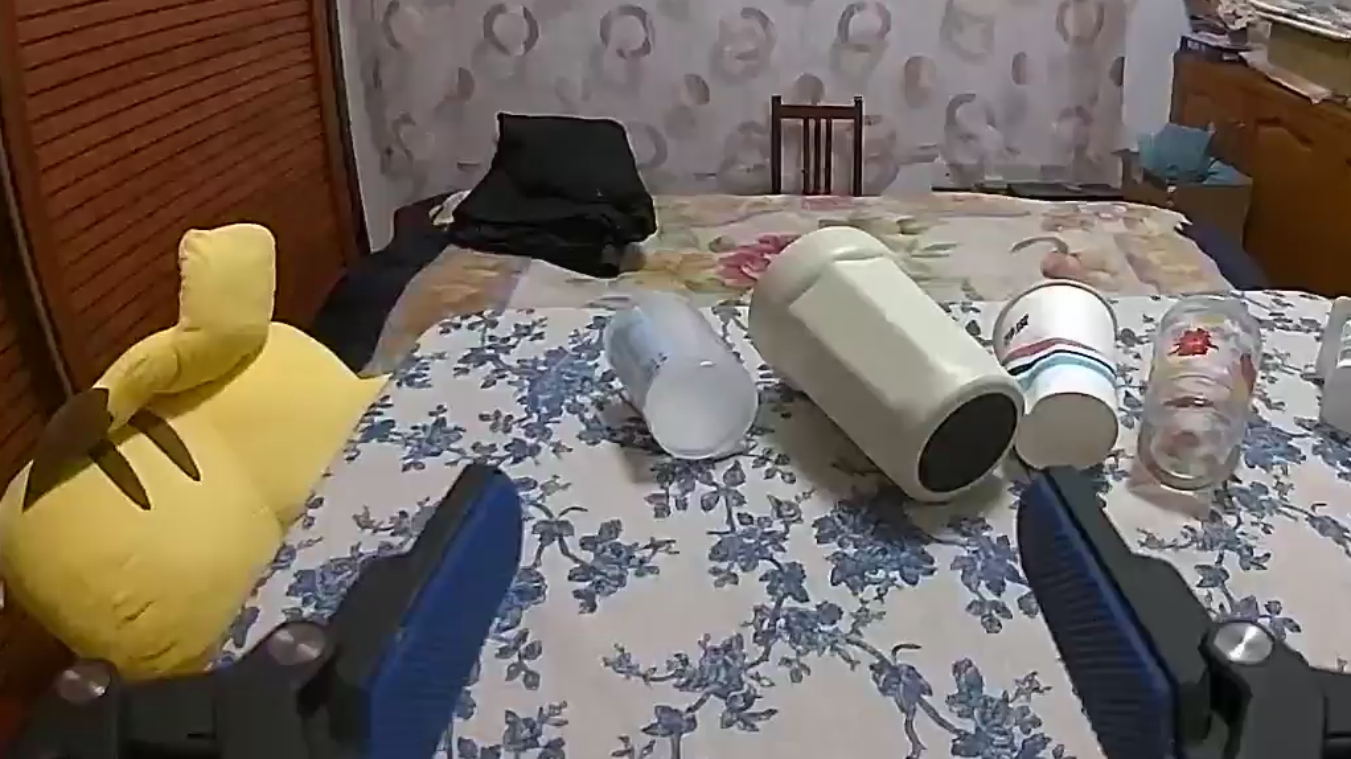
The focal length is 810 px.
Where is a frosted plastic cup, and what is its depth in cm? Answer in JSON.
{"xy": [680, 372], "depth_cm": 37.4}
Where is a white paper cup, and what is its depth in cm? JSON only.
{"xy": [1059, 372], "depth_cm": 36.0}
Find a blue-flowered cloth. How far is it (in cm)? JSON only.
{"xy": [780, 708], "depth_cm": 24.9}
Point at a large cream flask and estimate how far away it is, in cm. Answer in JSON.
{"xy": [887, 357], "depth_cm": 34.7}
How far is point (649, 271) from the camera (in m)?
1.276
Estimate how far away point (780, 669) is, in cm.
26.6
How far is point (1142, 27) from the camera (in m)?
2.159
